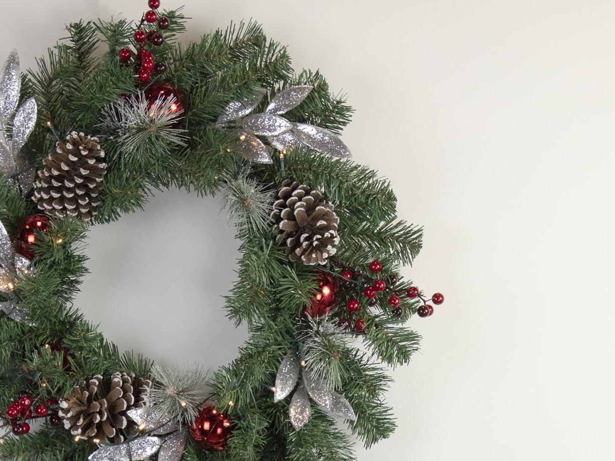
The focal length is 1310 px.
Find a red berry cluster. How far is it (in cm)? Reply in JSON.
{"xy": [146, 40], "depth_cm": 152.3}
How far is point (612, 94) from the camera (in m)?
1.61
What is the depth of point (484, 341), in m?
1.61
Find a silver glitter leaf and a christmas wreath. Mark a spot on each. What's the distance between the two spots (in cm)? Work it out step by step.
Silver glitter leaf: at (8, 88), depth ≈ 152.7 cm
Christmas wreath: at (280, 282), depth ≈ 148.7 cm
Difference in the image plane ≈ 38.8 cm
Depth difference = 152.7 - 148.7 = 4.0 cm
Distance = √(difference in the image plane² + depth difference²) = √(38.8² + 4.0²) = 39.0 cm
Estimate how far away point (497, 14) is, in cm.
161.8
